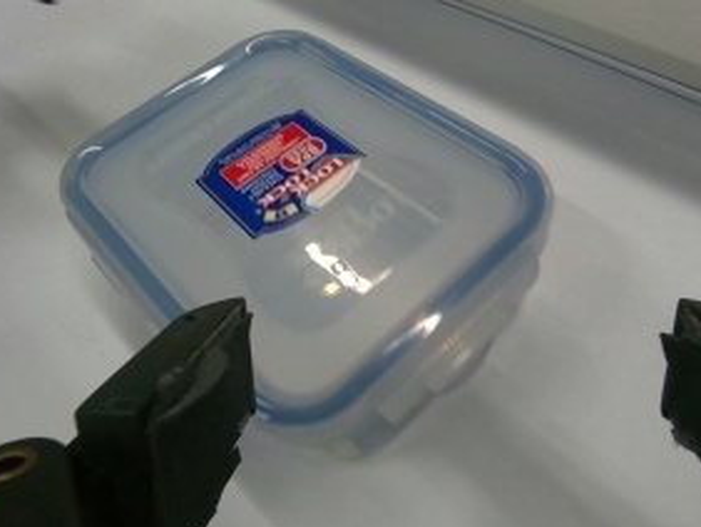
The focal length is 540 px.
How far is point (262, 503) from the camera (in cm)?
15.4
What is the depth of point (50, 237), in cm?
21.7
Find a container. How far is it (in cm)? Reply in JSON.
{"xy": [294, 190], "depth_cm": 13.6}
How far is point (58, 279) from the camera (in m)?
0.205
